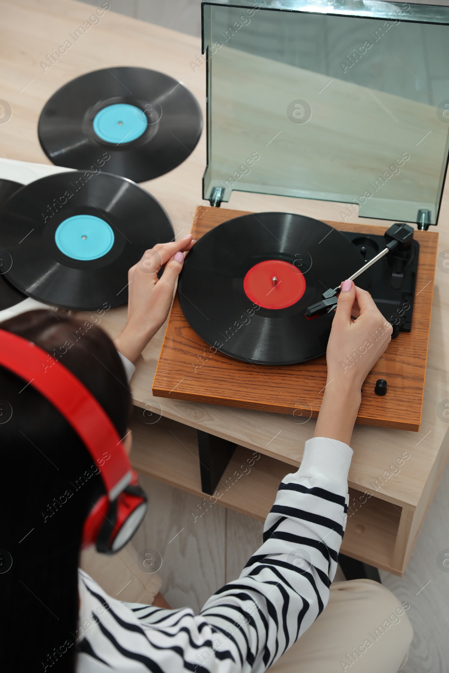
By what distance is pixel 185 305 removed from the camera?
95 centimetres

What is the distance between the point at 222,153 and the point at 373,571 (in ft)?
3.38

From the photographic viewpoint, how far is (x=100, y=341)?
0.47m

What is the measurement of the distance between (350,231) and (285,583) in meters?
0.64

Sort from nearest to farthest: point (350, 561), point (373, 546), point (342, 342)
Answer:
point (342, 342)
point (373, 546)
point (350, 561)

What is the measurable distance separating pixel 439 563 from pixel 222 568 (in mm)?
542

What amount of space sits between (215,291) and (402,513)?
0.49 metres

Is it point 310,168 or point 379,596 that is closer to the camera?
point 379,596

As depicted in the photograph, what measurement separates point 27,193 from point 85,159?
216 millimetres

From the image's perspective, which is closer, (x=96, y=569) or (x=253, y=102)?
(x=96, y=569)

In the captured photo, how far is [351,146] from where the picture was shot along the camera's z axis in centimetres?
118

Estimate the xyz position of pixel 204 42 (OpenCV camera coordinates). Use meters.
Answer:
(-0.04, -0.56, 1.04)

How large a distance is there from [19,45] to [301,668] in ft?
5.43

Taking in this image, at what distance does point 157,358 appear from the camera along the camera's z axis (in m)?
1.02

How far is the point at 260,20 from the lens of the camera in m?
1.03

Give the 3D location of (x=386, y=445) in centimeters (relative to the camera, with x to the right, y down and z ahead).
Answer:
(26, 18, 88)

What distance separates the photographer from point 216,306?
3.07 feet

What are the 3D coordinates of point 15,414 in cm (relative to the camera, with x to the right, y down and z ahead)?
(-16, 6, 42)

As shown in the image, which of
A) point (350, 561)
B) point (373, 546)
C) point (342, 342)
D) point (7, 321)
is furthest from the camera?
point (350, 561)

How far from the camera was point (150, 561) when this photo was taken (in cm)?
130

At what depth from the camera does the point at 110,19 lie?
5.15ft

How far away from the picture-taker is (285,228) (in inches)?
39.7

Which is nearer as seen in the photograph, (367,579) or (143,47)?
(367,579)
